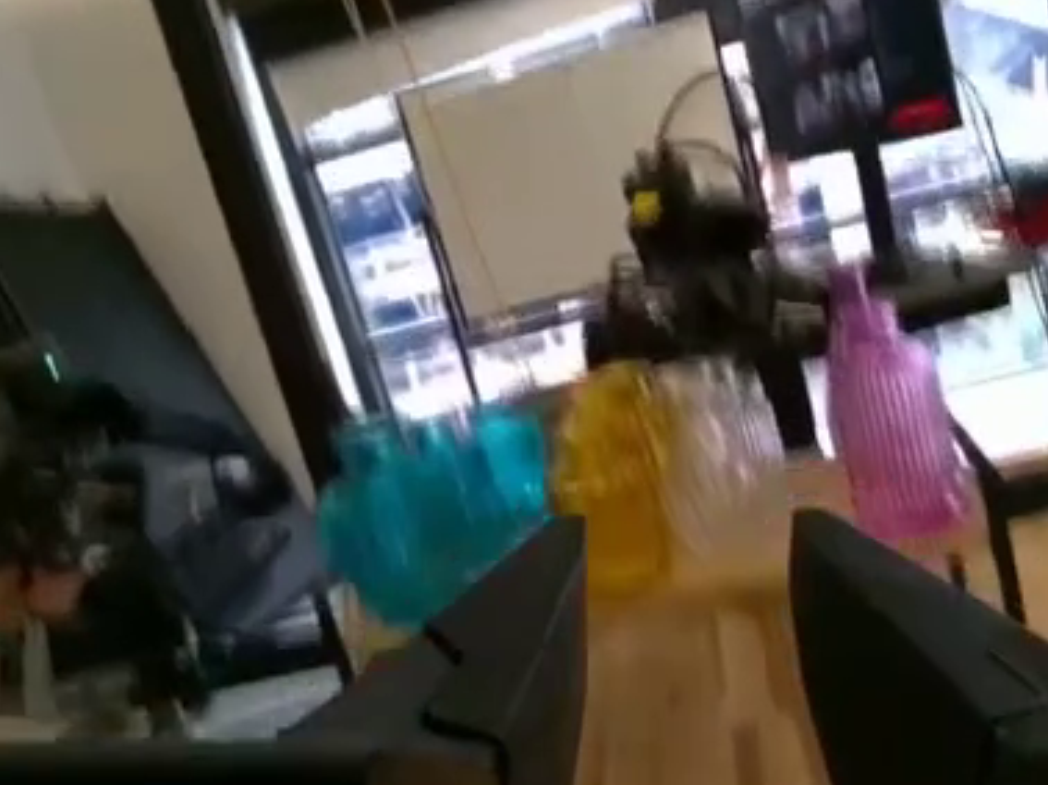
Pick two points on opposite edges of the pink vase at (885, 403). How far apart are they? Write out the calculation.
Real span ≈ 6.0 cm
Endpoints: (834, 419), (940, 387)
Span in pixels = √((940 − 834)² + (419 − 387)²) = 111 px
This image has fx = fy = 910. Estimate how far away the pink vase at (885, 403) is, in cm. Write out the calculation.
Distance from the camera = focal length × real span / span in pixels = 910 × 6.0 / 111 = 49.2 cm
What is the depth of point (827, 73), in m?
1.366
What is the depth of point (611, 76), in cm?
313.5
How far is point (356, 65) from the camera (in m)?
3.396
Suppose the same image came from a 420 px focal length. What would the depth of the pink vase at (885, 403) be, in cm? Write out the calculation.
Distance from the camera = focal length × real span / span in pixels = 420 × 6.0 / 111 = 22.7 cm
